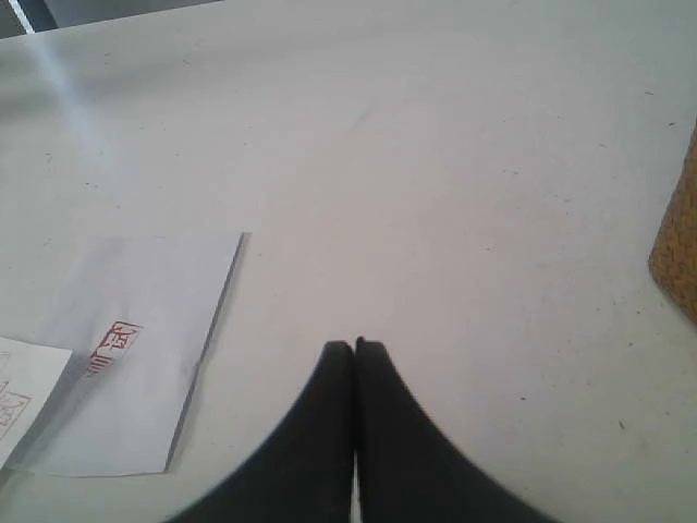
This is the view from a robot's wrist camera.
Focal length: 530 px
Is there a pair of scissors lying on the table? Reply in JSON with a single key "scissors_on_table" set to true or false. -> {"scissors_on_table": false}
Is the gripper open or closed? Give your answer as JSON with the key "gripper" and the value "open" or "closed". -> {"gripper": "closed"}
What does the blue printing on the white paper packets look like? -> The printing on the white packets is red, not blue, and looks like boxed characters.
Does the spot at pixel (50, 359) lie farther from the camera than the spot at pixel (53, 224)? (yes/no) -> no
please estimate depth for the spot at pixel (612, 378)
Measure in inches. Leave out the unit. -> 9.6
